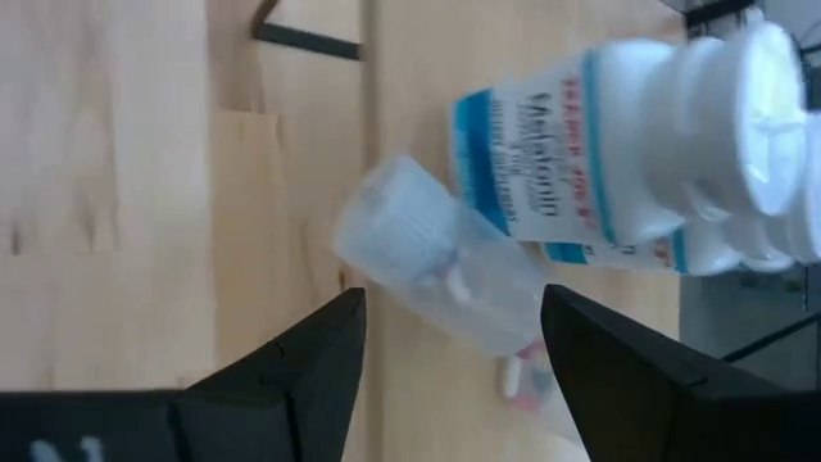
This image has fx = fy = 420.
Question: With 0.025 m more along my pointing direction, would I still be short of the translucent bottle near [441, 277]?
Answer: No

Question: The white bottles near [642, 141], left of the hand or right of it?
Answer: Right

